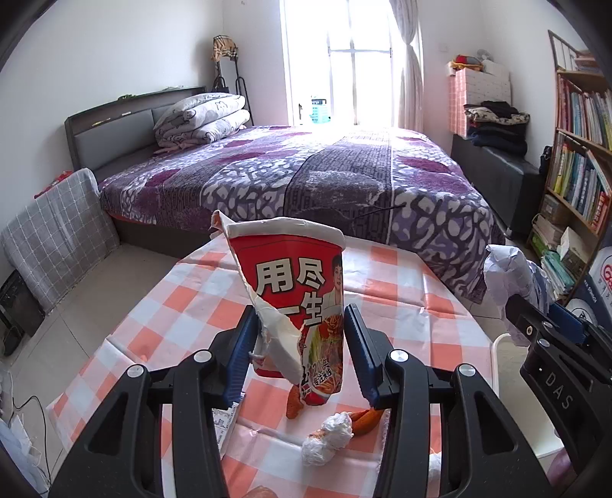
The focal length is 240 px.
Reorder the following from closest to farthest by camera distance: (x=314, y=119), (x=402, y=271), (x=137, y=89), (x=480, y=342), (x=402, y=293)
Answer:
(x=480, y=342) → (x=402, y=293) → (x=402, y=271) → (x=137, y=89) → (x=314, y=119)

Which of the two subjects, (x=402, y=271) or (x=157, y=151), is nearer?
(x=402, y=271)

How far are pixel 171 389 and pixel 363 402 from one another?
0.245 meters

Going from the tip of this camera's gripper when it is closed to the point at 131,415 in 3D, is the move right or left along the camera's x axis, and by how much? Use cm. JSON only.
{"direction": "left", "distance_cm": 4.8}

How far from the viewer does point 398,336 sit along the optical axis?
0.988 feet

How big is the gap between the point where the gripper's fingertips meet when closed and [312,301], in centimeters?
3.4

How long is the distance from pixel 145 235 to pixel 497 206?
6.143 feet

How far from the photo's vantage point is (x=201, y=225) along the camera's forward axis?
27.55 inches

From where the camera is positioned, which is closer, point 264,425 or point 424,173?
point 264,425

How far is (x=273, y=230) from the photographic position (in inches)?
3.86

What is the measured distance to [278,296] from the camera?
0.097 m

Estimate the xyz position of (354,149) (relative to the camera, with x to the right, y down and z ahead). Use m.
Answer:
(0.200, -0.391, 0.810)

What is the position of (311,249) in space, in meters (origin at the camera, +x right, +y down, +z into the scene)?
(0.004, -0.002, 0.103)

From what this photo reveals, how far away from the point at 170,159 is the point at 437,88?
7.812 ft

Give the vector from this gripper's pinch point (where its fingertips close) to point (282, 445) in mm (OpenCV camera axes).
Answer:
(-21, 175, 64)

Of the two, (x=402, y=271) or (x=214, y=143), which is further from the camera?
(x=214, y=143)

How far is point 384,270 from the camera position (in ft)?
1.355

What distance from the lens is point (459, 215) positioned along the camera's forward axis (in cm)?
44.0

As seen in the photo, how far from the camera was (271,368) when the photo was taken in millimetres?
101

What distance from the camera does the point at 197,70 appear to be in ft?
5.536

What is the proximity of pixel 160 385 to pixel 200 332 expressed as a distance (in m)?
0.295

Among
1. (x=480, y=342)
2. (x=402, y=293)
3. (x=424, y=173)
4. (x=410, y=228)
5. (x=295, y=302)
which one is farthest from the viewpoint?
(x=424, y=173)

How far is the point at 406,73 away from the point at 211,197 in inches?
85.63

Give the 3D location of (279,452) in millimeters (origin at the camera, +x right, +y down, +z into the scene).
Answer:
(-24, 216, 188)

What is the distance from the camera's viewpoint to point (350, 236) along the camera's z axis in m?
0.541

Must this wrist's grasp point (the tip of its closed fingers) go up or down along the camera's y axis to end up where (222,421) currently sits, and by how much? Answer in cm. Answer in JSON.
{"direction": "down", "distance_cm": 15.2}

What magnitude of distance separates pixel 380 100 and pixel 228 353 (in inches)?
103.42
